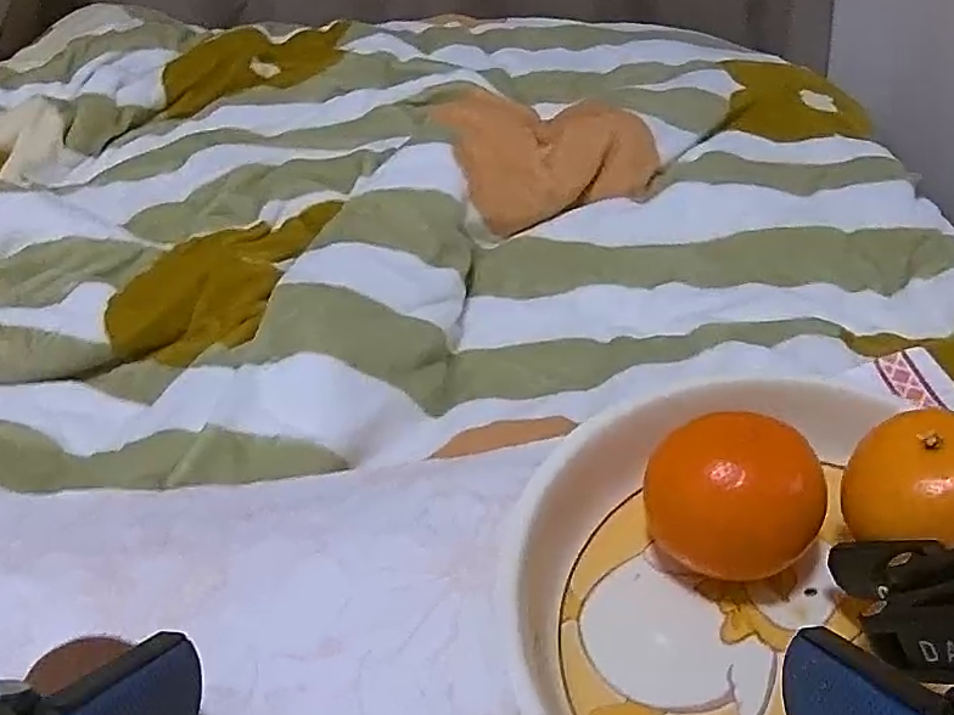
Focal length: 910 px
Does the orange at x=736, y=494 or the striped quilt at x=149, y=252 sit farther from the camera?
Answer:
striped quilt
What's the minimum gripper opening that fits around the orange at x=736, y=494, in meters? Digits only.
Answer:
0.058
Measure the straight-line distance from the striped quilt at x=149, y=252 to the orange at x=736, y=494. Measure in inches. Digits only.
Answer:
24.0
